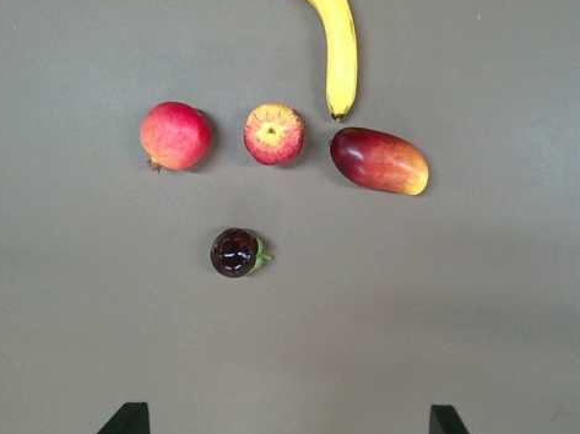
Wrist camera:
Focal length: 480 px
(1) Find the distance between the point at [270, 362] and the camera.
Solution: 64.3 centimetres
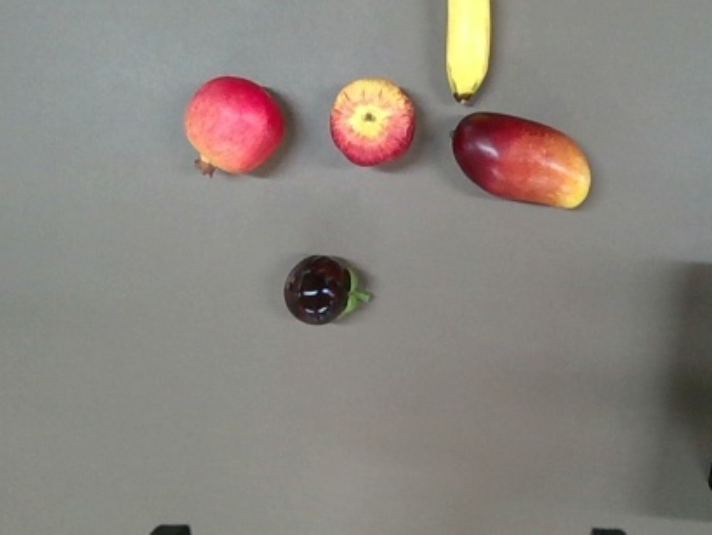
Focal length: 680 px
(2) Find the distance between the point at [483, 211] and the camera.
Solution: 60.6 centimetres
